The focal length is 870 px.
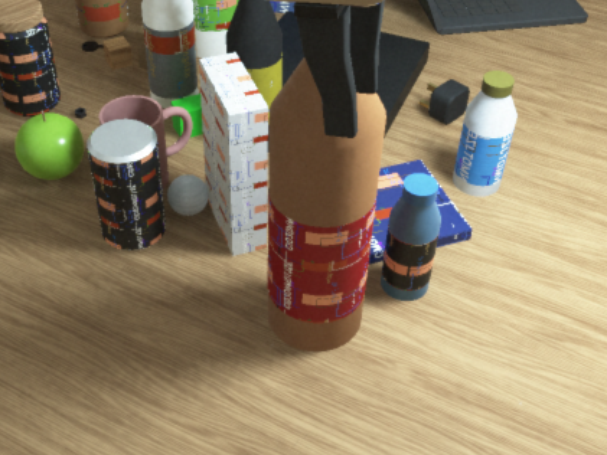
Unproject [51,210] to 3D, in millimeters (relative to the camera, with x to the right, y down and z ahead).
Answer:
(-268, -17, 909)

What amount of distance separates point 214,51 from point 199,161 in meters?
0.21

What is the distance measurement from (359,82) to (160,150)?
48.3 cm

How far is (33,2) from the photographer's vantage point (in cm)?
96.7

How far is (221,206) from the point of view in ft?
2.84

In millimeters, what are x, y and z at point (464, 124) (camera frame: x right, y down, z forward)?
(165, -106, 909)

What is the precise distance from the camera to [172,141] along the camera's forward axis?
1000mm

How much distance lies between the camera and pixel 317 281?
723 millimetres

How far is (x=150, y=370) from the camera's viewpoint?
0.76 meters

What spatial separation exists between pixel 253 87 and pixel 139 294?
0.23 m

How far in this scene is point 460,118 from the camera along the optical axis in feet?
3.44

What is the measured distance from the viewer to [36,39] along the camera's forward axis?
3.154 ft

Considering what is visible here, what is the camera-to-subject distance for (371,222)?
0.71 meters
